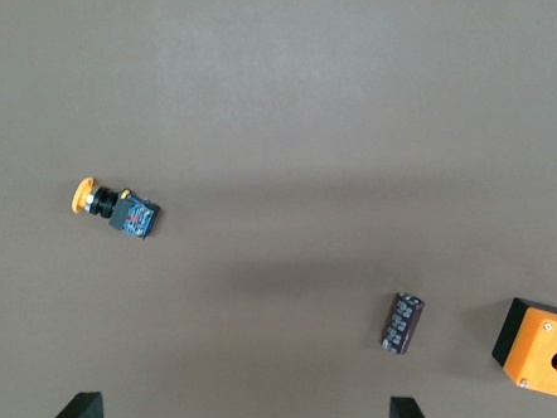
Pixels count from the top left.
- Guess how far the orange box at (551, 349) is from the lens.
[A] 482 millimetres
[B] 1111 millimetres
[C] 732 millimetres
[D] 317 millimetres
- A
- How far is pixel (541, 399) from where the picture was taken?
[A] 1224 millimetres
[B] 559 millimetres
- B
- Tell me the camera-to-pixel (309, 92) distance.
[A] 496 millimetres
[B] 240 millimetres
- A
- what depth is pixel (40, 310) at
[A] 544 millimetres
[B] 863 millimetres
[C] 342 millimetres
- A
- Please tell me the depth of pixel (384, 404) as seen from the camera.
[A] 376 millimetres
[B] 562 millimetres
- B
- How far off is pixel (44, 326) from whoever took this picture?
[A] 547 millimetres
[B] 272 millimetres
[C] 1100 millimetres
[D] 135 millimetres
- A
